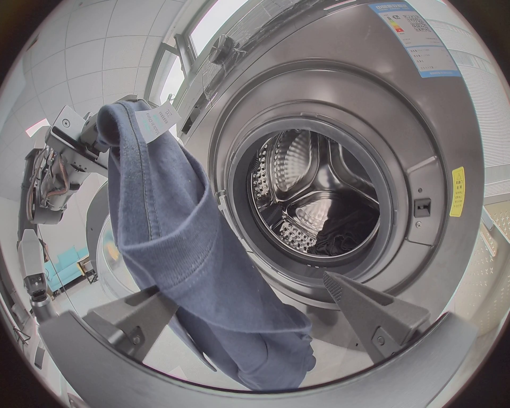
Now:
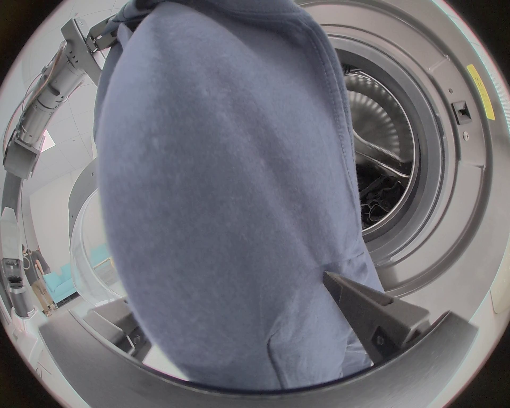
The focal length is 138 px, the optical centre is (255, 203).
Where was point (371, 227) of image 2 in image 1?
[339, 256]
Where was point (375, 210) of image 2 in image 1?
[347, 242]
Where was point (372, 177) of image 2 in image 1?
[355, 205]
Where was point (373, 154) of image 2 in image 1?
[359, 186]
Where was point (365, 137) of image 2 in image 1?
[354, 170]
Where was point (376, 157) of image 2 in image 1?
[362, 188]
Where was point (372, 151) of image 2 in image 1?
[358, 183]
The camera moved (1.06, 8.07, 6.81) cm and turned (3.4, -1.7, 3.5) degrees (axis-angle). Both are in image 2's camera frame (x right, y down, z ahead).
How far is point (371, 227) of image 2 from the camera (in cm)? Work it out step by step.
In image 1: (339, 256)
Lens distortion: too large to triangulate
Estimated depth: about 18.1 cm
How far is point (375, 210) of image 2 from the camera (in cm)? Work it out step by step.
In image 1: (347, 242)
Lens distortion: too large to triangulate
Estimated depth: about 20.2 cm
